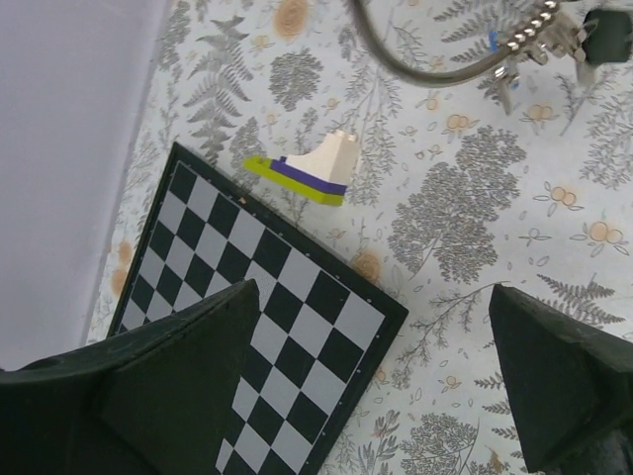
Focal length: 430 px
Left or right of the claw is the black-and-white chessboard at (x=216, y=241)?
a. right b. left
b
What's the forward offset of the black-and-white chessboard at (x=216, y=241) from the fingertips along the tool axis?
a. 67.3 cm b. 35.9 cm c. 19.2 cm d. 125.9 cm
c
